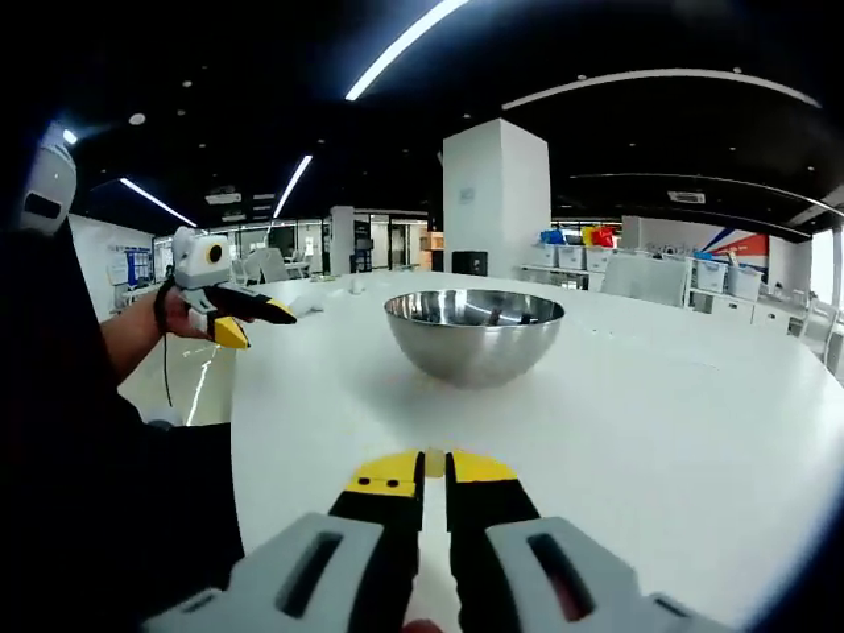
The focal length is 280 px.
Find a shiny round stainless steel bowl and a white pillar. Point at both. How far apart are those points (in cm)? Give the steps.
Shiny round stainless steel bowl: pixel (467, 336), depth ≈ 22.3 cm
White pillar: pixel (496, 177), depth ≈ 286.4 cm
Difference in the image plane ≈ 176.9 cm
Depth difference = 286.4 − 22.3 = 264.1 cm
Total distance = √(difference in the image plane² + depth difference²) = √(176.9² + 264.1²) = 317.9 cm
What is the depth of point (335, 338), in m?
0.483
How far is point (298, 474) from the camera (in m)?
0.165
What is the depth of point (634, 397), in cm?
24.8
